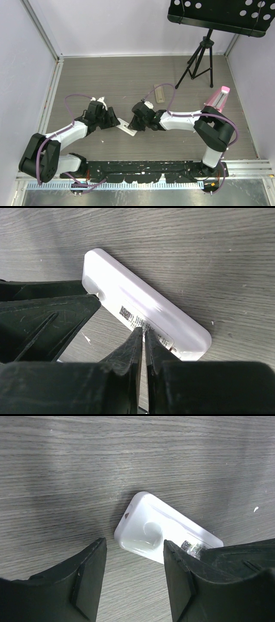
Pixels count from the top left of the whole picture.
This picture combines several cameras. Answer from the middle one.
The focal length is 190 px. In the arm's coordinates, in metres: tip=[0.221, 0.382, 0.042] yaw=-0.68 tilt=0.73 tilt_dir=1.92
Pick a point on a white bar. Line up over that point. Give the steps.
White bar: at (144, 299)
Going straight down, the gripper lands at: (145, 330)
Error right in the picture ~ -0.005 m
Error up in the picture ~ 0.024 m
Picture right, in the arm's axes = (cos(yaw), sin(yaw)) = (cos(-0.68), sin(-0.68)) = (0.778, -0.629)
Picture up, in the arm's axes = (-sin(yaw), cos(yaw)) = (0.629, 0.778)
Move = error right * picture right + error up * picture up = -0.005 * (0.778, -0.629) + 0.024 * (0.629, 0.778) = (0.011, 0.022) m
New position = tip + move = (0.221, 0.382) + (0.011, 0.022) = (0.232, 0.404) m
Distance to move = sqrt(0.011**2 + 0.022**2) = 0.025 m
Lined up to begin with (within 0.02 m)? 0.025 >= 0.02, so no
